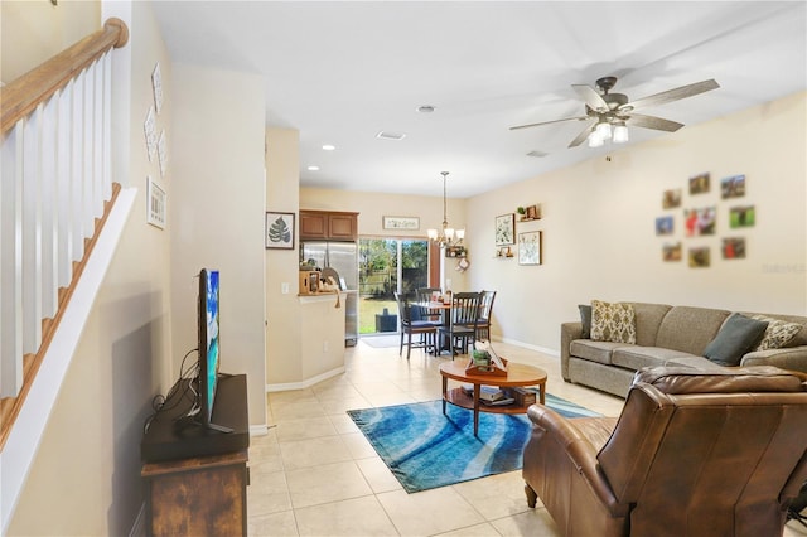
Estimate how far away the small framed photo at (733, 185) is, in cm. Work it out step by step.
Endpoints: (720, 187), (746, 187)
Physical span ≈ 25.8 cm
Apparent span = 746 - 720 = 26 px
Focal length ≈ 410 px
Depth = focal length * physical span / apparent span = 410 * 25.8 / 26 = 406.8 cm
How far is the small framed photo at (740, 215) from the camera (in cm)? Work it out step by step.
Endpoints: (728, 217), (755, 217)
Physical span ≈ 26.2 cm
Apparent span = 755 - 728 = 27 px
Depth = focal length * physical span / apparent span = 410 * 26.2 / 27 = 397.9 cm
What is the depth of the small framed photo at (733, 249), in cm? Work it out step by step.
Endpoints: (721, 248), (746, 248)
Physical span ≈ 25.1 cm
Apparent span = 746 - 721 = 25 px
Depth = focal length * physical span / apparent span = 410 * 25.1 / 25 = 411.6 cm
